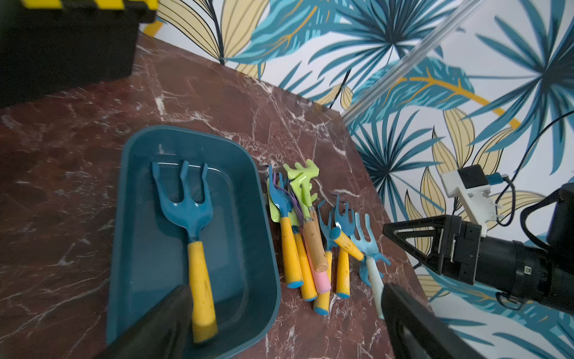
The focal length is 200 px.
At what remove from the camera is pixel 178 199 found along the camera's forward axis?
27.8cm

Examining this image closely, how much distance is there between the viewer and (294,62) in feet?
1.816

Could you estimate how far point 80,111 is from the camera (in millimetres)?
260

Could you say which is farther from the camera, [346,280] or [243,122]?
[243,122]

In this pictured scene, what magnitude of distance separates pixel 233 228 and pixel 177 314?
0.237m

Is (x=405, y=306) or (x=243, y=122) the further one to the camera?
(x=243, y=122)

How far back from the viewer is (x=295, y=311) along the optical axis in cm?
32.2

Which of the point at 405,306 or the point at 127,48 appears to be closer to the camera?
the point at 405,306

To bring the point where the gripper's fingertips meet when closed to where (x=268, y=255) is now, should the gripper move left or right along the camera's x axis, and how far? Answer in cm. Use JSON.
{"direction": "left", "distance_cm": 2.5}

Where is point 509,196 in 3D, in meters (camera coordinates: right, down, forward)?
(0.563, 0.041, 0.506)

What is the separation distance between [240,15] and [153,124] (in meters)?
0.281

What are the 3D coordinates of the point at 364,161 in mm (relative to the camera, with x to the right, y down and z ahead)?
(312, -65, 804)

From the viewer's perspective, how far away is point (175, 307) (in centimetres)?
8.2

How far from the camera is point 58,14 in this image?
0.174 meters

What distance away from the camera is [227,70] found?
0.491 meters

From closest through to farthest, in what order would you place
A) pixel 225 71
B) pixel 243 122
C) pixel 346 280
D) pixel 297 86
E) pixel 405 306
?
pixel 405 306
pixel 346 280
pixel 243 122
pixel 225 71
pixel 297 86

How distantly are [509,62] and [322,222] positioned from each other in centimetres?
62.2

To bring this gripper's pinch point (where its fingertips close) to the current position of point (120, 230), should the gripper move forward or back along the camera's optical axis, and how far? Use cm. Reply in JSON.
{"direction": "forward", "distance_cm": 8.5}

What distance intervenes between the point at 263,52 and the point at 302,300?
0.519m

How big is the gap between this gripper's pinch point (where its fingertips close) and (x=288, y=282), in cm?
20.8

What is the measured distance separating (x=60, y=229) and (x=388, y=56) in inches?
32.72

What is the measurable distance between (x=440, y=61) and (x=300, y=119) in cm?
47.1

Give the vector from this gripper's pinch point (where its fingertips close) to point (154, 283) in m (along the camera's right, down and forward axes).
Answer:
(-0.149, 0.060, 0.131)

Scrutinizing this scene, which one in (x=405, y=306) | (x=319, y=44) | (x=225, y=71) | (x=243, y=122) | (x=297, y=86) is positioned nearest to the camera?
(x=405, y=306)

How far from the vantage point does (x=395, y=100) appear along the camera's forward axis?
72.2 centimetres

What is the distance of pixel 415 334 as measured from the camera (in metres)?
0.072

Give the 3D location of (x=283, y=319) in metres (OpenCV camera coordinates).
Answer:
(-0.005, 0.200, 0.306)
